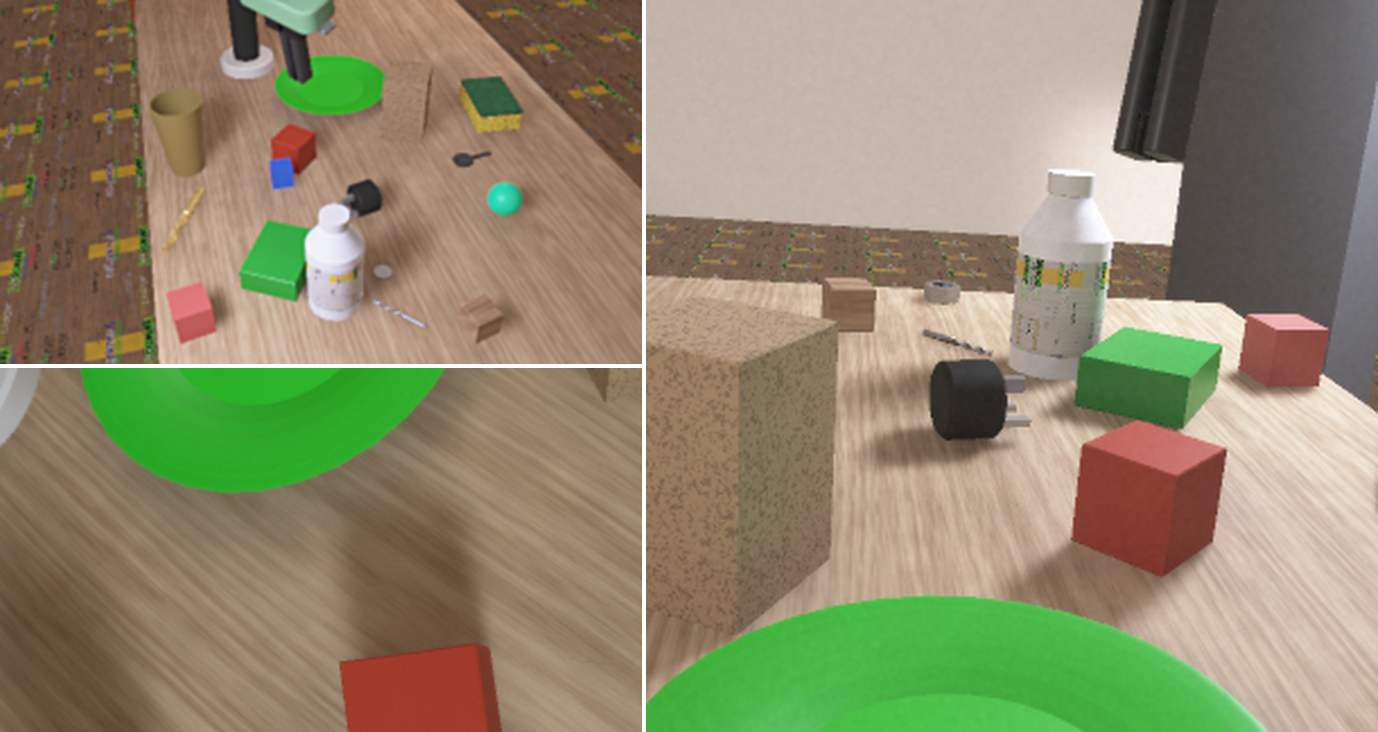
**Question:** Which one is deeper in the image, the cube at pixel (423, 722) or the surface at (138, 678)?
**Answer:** The surface at (138, 678)

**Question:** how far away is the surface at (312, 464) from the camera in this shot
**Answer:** 29.9 cm

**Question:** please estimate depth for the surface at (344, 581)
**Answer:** 30.4 cm

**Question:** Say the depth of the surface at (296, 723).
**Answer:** 30.1 cm

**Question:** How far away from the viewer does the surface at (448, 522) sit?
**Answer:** 29.5 cm

